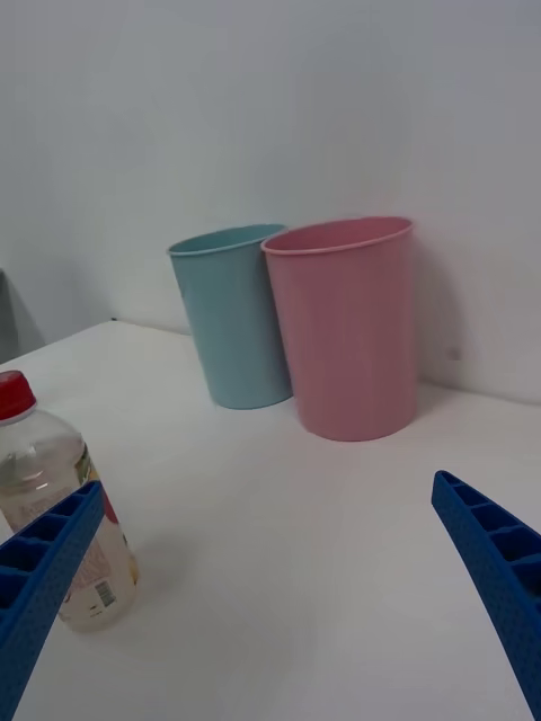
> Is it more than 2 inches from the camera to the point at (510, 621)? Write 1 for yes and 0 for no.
1
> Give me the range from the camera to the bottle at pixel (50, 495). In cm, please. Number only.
29.4
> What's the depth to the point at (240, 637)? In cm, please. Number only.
31.8
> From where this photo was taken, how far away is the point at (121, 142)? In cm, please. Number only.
79.7
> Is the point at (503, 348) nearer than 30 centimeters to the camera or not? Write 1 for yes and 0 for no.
0
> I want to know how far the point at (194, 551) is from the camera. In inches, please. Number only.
15.7
